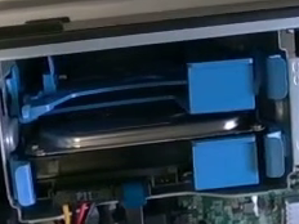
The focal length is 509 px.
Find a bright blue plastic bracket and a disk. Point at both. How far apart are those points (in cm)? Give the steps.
Bright blue plastic bracket: at (219, 84), depth: about 20.2 cm
Disk: at (134, 133), depth: about 21.2 cm
Gap in the image plane: about 3.9 cm
Depth gap = 21.2 - 20.2 = 1.0 cm
Straight-line distance = sqrt(gap in the image plane^2 + depth gap^2) = sqrt(3.9^2 + 1.0^2) = 4.0 cm
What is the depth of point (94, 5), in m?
0.36
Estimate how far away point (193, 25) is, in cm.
18.6
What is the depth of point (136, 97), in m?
0.23
